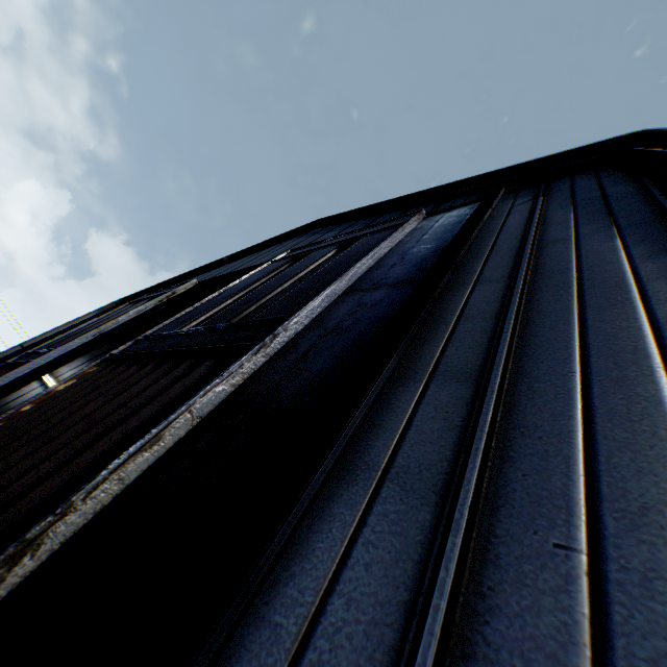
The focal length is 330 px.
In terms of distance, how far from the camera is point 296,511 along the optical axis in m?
1.64

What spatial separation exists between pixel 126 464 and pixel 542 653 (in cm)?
280

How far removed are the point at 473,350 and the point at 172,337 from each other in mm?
5388

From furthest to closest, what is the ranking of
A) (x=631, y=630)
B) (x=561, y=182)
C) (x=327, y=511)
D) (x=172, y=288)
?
(x=172, y=288)
(x=561, y=182)
(x=327, y=511)
(x=631, y=630)

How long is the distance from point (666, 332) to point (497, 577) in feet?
5.98

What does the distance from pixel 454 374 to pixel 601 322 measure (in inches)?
41.4

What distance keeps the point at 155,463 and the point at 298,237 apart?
1498 centimetres

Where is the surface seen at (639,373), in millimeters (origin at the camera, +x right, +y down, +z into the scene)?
(1662, 218, 1812)

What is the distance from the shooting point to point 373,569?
1427mm

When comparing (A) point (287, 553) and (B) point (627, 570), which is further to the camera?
(A) point (287, 553)

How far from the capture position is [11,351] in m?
17.0

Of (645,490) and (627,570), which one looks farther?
(645,490)

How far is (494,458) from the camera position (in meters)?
1.68

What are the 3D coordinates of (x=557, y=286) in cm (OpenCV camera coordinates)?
(199, -42, 297)

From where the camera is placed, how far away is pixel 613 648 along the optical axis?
38.7 inches

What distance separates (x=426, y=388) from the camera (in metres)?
2.38

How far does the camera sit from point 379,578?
138cm

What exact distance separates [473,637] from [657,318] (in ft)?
7.23

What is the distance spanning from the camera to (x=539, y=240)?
4.11 meters

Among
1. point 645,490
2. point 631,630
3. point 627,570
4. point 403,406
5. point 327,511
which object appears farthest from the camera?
point 403,406

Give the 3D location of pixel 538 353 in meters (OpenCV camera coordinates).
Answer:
(1.39, 0.14, 2.26)

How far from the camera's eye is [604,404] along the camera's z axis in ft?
5.64

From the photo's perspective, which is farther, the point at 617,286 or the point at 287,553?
the point at 617,286
